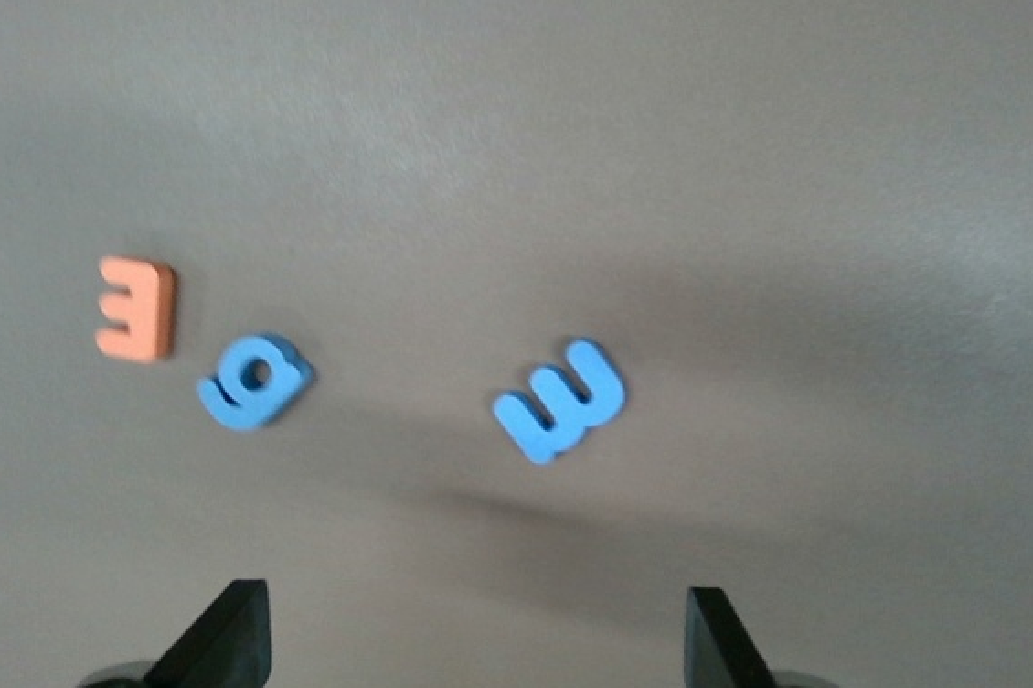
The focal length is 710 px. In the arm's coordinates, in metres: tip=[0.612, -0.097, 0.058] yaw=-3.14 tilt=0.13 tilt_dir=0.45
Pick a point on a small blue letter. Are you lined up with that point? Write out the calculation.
Small blue letter: pixel (543, 440)
Spot straight below the gripper: (514, 517)
Offset right in the picture ≈ 0.010 m
Offset up in the picture ≈ 0.028 m
Picture right, in the arm's axes = (cos(yaw), sin(yaw)) = (cos(-3.14), sin(-3.14)) = (-1.000, -0.002)
Picture up, in the arm's axes = (-sin(yaw), cos(yaw)) = (0.002, -1.000)
Move = offset right * picture right + offset up * picture up = 0.010 * (-1.000, -0.002) + 0.028 * (0.002, -1.000) = (-0.010, -0.028) m
Goal = tip + move = (0.612, -0.097) + (-0.010, -0.028) = (0.602, -0.125) m
Length of the move = sqrt((-0.010)^2 + (-0.028)^2) = 0.030 m
Lined up (within 0.02 m)? 0.030 >= 0.02, so no
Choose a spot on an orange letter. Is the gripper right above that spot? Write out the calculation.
Orange letter: pixel (141, 339)
Spot straight below the gripper: (514, 517)
Offset right in the picture ≈ -0.119 m
Offset up in the picture ≈ 0.059 m
Picture right, in the arm's axes = (cos(yaw), sin(yaw)) = (cos(-3.14), sin(-3.14)) = (-1.000, -0.002)
Picture up, in the arm's axes = (-sin(yaw), cos(yaw)) = (0.002, -1.000)
Move = offset right * picture right + offset up * picture up = -0.119 * (-1.000, -0.002) + 0.059 * (0.002, -1.000) = (0.119, -0.059) m
Goal = tip + move = (0.612, -0.097) + (0.119, -0.059) = (0.731, -0.156) m
Length of the move = sqrt(0.119^2 + (-0.059)^2) = 0.133 m
Lined up (within 0.02 m)? 0.133 >= 0.02, so no
